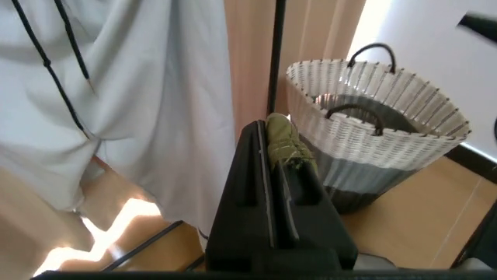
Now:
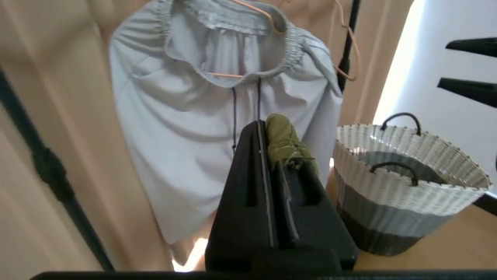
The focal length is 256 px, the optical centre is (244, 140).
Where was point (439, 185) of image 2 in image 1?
[408, 134]
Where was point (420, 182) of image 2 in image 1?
[385, 130]
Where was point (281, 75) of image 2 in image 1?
out of view
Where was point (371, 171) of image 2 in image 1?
[327, 117]
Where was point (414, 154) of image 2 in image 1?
[385, 98]
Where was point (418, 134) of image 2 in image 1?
[392, 71]
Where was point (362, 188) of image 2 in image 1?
[316, 138]
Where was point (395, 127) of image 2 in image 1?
[365, 64]
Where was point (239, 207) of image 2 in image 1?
on the gripper
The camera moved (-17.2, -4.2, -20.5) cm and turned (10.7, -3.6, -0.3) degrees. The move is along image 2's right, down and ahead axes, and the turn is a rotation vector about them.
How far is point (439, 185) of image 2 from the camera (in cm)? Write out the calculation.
Same point in image 1: (408, 134)
Lens distortion: small
Corrected for the turn = (408, 134) rotated by (-10.7, 3.6, 0.3) degrees = (434, 184)
Shift in x = 434 - 439 = -5 px, too small to triangulate
Depth ≈ 79.3 cm
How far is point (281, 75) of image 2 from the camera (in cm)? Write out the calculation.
Same point in image 1: out of view, so can't triangulate
Depth ≈ 42.1 cm
